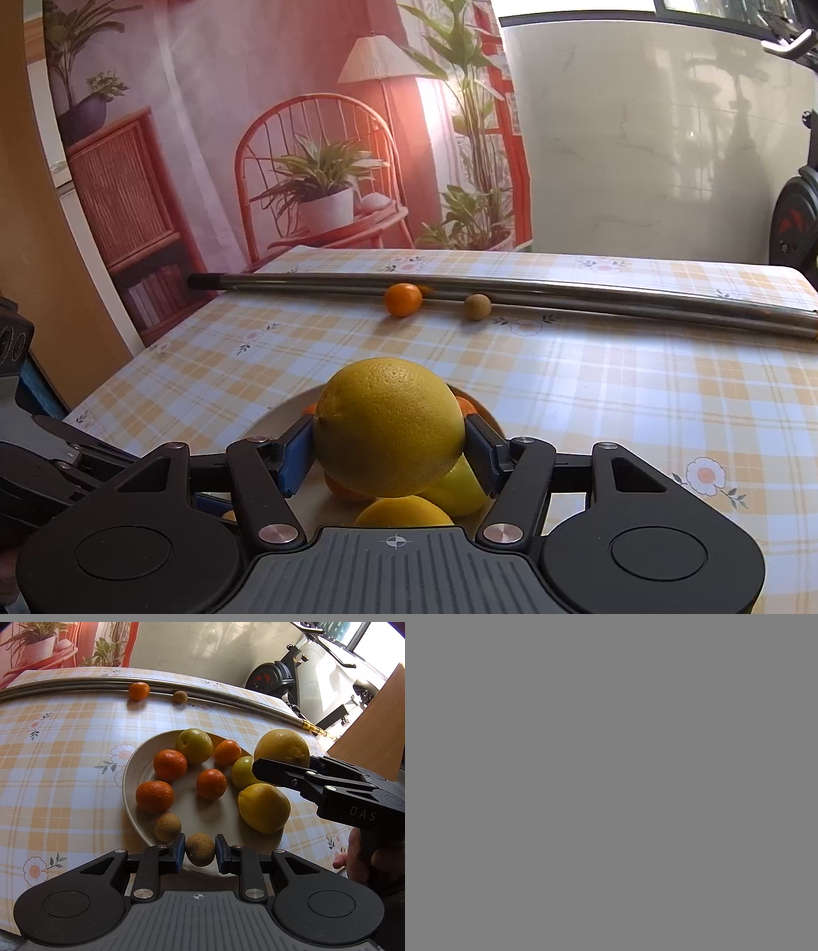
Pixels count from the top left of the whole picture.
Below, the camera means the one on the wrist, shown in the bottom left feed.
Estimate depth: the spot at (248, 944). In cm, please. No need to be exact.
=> I'd say 4 centimeters.
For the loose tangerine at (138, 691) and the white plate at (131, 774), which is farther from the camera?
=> The loose tangerine.
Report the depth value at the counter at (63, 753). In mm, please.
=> Depth: 194 millimeters.
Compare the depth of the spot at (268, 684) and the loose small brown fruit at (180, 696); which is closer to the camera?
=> The closer one is the loose small brown fruit at (180, 696).
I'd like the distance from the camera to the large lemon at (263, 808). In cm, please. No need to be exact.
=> 19 centimeters or so.
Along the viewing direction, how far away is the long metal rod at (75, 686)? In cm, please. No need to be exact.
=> Roughly 26 centimeters from the viewpoint.
